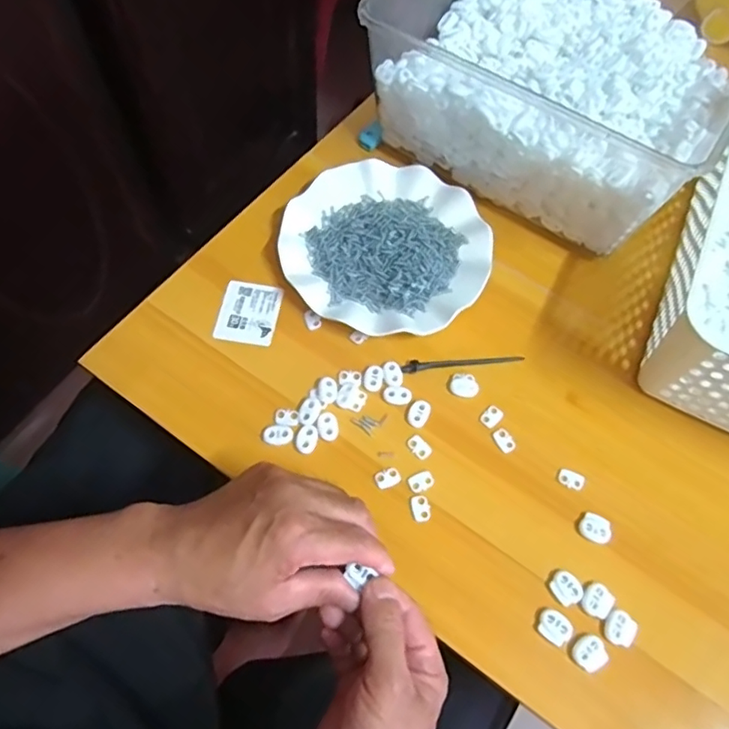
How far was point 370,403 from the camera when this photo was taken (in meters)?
0.465

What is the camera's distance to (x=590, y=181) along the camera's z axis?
47.0 centimetres

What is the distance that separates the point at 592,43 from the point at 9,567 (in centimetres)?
64.4

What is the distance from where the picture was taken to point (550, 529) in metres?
0.434

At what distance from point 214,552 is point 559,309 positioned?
35.4cm

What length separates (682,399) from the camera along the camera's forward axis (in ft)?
1.492

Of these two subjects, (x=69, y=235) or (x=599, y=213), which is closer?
(x=599, y=213)

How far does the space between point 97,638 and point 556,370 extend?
0.420 metres

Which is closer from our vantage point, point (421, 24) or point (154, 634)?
point (154, 634)

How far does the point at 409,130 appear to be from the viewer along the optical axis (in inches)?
21.55

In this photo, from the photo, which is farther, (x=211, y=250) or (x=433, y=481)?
(x=211, y=250)

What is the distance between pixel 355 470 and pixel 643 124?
1.252 ft

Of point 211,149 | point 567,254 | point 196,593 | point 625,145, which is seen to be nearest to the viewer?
point 196,593

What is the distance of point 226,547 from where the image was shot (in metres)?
0.321

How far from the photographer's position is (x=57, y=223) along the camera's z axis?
0.780 meters

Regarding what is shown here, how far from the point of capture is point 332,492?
0.359m

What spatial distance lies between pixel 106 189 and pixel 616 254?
665 millimetres

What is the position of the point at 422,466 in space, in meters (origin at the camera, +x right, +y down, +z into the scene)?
(0.044, 0.078, 0.447)

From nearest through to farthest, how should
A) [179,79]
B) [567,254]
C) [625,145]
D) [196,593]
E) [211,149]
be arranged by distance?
[196,593]
[625,145]
[567,254]
[179,79]
[211,149]

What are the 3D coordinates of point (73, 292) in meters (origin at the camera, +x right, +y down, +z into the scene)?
(-0.424, -0.105, 0.849)

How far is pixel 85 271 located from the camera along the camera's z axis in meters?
0.851

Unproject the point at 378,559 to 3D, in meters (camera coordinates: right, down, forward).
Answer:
(0.008, 0.118, 0.353)

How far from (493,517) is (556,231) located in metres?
0.268
